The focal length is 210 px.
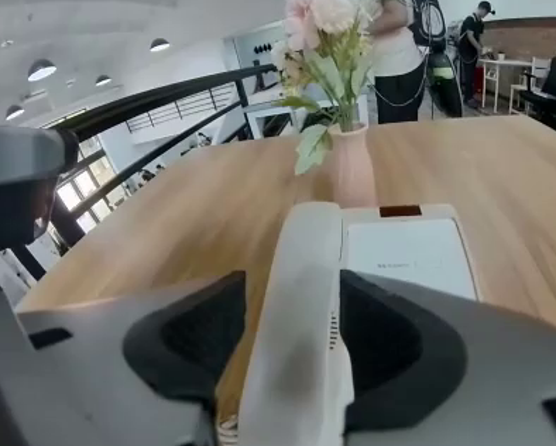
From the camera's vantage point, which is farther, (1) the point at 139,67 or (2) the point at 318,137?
(1) the point at 139,67

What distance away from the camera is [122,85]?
17.614ft

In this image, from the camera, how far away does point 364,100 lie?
1.004 meters

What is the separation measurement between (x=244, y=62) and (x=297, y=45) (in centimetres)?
745.1

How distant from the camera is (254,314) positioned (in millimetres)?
230

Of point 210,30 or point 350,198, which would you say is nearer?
point 350,198

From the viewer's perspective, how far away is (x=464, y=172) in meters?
0.288

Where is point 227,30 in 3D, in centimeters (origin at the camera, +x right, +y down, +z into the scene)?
(-150.1, -510.2, 423.3)

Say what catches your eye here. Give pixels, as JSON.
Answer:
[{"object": "white handset", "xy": [308, 236]}]

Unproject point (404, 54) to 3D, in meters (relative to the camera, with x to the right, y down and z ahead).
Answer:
(0.587, -0.746, 0.679)

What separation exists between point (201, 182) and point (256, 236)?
0.896 feet

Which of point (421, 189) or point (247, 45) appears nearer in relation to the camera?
point (421, 189)

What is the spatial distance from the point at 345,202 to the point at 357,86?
0.141m

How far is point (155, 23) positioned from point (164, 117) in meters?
3.033

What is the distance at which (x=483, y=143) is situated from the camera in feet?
1.078

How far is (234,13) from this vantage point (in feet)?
12.698

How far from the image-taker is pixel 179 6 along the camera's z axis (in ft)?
12.017

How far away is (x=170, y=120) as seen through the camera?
6.183 m
